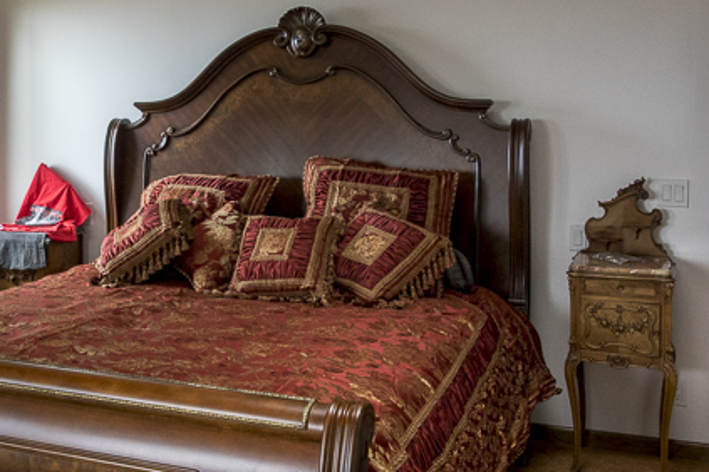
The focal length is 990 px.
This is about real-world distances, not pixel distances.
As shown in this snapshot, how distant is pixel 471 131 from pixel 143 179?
1535 mm

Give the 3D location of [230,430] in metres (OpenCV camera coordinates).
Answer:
(-0.23, 0.37, 1.85)

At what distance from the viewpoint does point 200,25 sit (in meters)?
4.57

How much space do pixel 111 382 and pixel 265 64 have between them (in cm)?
264

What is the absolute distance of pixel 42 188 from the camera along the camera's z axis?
4816 millimetres

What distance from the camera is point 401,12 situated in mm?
4291

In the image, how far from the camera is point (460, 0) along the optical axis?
422 centimetres

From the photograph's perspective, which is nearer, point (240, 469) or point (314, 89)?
point (240, 469)

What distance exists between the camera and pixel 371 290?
11.7ft

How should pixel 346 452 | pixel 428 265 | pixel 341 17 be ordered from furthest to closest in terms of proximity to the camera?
pixel 341 17 > pixel 428 265 > pixel 346 452

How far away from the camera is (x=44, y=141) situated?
4880mm

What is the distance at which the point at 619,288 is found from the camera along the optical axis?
12.3ft

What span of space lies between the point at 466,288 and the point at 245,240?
0.88 metres

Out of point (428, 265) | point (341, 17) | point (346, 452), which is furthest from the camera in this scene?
point (341, 17)

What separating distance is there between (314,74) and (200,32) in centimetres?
64

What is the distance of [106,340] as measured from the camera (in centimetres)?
287

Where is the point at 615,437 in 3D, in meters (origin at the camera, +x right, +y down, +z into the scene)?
(1.06, 0.83, 4.19)

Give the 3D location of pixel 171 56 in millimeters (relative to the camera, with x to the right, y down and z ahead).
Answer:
(-860, -849, 4637)

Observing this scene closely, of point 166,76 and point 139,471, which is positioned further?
point 166,76

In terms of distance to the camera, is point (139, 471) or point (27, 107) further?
point (27, 107)

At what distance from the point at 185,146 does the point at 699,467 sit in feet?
8.32

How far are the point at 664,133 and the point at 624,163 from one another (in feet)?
0.60

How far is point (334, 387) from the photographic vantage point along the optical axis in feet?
8.00
